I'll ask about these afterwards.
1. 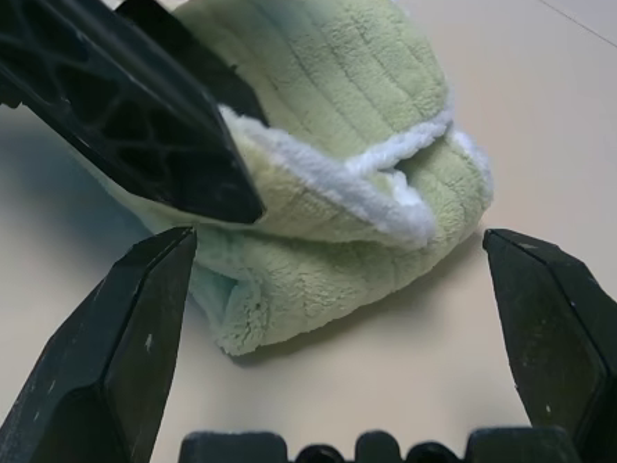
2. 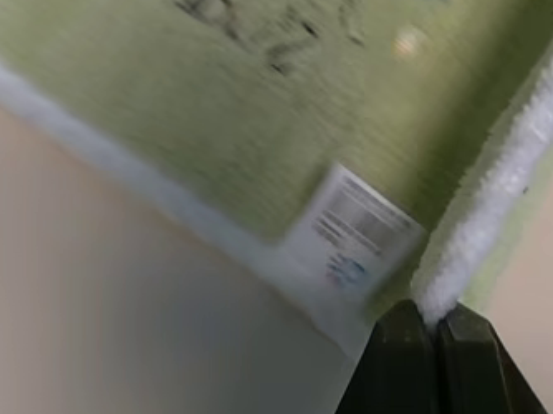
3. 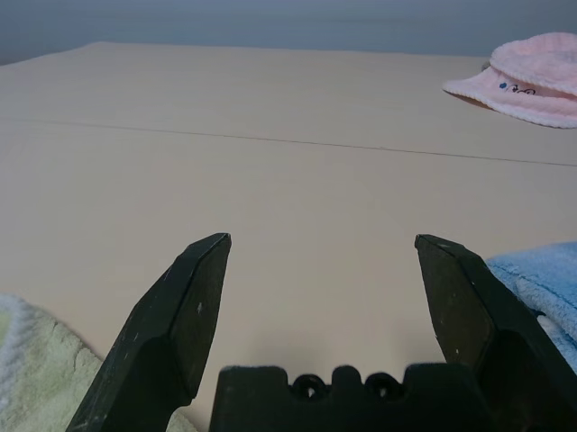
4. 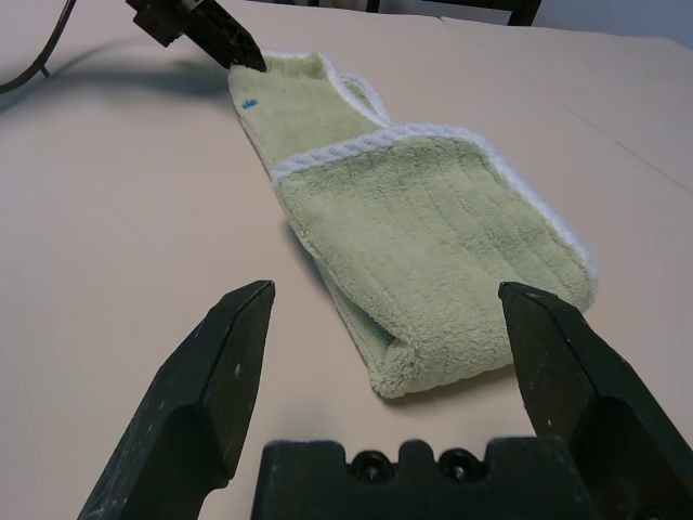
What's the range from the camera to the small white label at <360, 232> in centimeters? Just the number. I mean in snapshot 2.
15.9
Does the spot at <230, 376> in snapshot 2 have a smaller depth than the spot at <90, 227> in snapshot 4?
yes
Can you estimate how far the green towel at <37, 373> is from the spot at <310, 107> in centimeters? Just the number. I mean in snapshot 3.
44.6
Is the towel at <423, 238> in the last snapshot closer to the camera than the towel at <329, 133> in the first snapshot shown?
no
